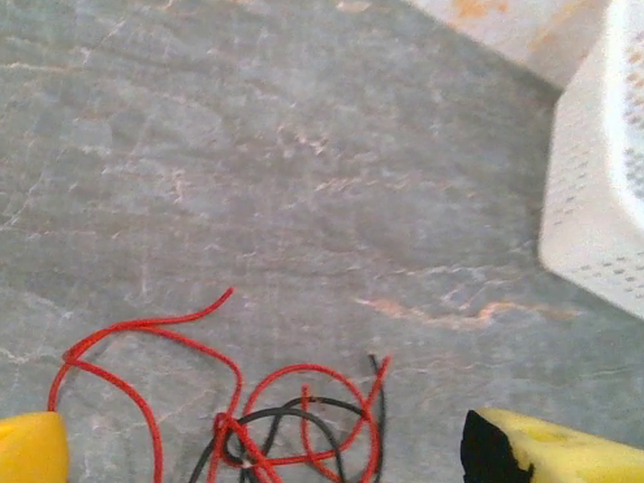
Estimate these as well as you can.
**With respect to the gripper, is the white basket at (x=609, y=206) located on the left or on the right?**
right

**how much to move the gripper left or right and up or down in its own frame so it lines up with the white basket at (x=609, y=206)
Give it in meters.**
right 0.201, down 0.033

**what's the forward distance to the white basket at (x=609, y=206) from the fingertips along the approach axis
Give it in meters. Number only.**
0.206

